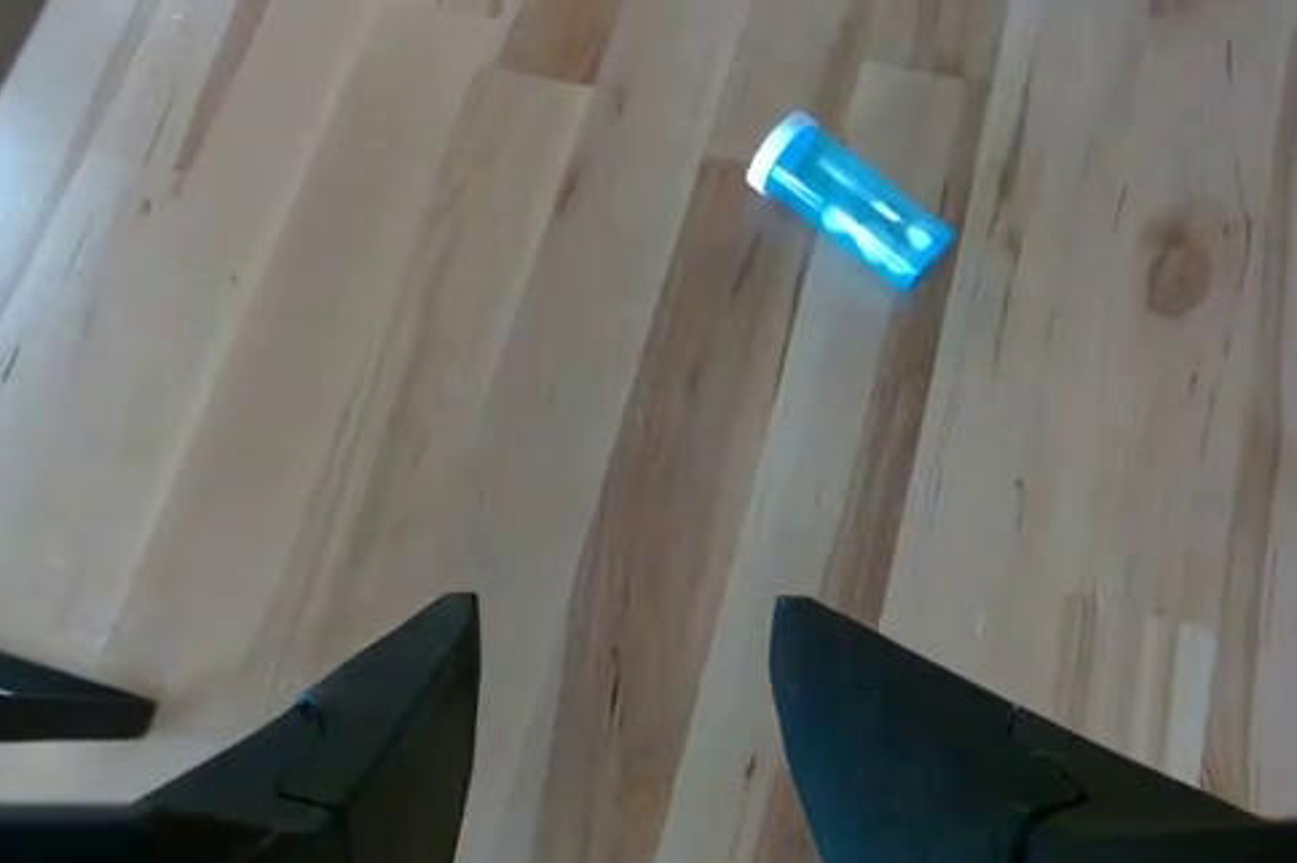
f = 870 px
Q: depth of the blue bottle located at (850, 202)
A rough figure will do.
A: ~0.27 m
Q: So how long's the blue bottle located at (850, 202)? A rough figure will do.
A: ~0.07 m
